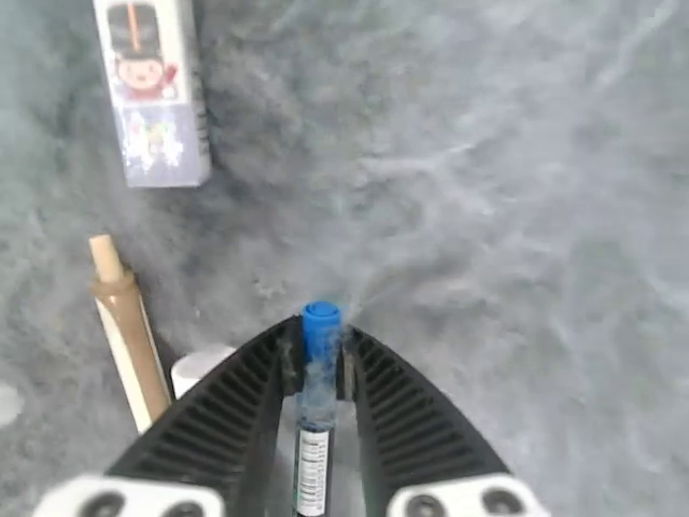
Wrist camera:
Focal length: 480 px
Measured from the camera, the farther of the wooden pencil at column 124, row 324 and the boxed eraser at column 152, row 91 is the wooden pencil.
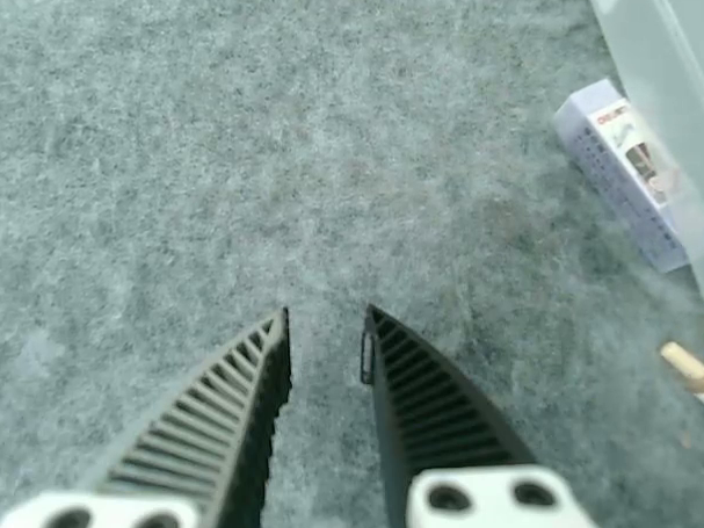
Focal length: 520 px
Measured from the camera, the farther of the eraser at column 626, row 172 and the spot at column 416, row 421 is the eraser at column 626, row 172.
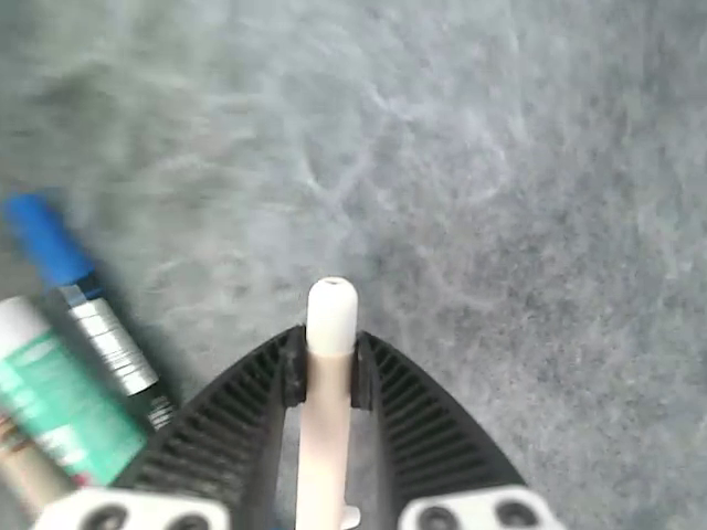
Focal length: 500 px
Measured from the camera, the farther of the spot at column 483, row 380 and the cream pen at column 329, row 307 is the spot at column 483, row 380.
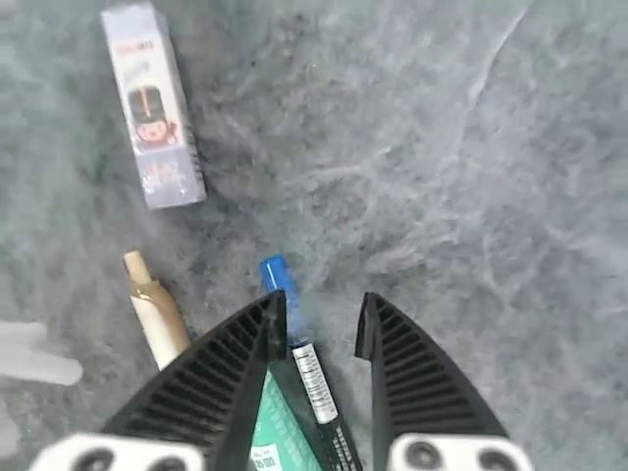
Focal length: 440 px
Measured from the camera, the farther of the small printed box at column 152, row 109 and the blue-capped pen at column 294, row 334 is the blue-capped pen.
